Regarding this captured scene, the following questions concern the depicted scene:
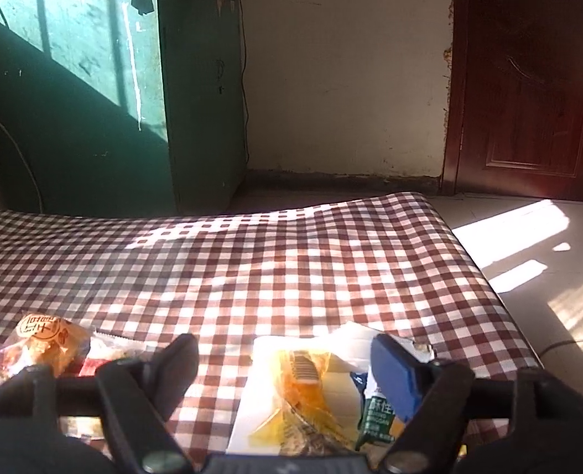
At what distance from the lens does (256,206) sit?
1542mm

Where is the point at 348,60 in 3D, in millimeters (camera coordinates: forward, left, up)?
(1514, -224, 696)

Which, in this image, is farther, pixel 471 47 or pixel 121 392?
pixel 471 47

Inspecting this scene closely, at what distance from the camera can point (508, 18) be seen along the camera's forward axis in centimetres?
134.8

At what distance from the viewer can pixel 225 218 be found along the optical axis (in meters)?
0.689

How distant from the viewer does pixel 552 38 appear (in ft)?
4.451

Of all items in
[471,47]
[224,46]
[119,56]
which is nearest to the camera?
[119,56]

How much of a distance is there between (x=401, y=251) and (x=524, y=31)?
1452mm

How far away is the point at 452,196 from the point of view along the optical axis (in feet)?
5.732

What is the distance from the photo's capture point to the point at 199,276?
20.13 inches

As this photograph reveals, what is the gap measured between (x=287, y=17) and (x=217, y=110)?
1.791 feet

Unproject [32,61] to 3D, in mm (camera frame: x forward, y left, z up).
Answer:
(811, 641, 441)

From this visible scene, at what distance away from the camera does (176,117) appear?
0.921m

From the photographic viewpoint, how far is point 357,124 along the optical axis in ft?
5.389

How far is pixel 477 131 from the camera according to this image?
5.282ft

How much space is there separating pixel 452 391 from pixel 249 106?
164.6 centimetres

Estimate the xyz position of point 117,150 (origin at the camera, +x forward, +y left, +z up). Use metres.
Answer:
(0.914, 0.416, 0.210)

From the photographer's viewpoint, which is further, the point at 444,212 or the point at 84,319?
the point at 444,212

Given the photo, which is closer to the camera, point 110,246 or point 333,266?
point 333,266

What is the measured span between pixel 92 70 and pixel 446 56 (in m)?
1.311

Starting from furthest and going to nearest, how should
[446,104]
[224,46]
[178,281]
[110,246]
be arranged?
[446,104] > [224,46] > [110,246] > [178,281]

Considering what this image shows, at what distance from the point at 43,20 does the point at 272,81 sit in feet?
3.152

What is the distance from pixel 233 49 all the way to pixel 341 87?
473mm
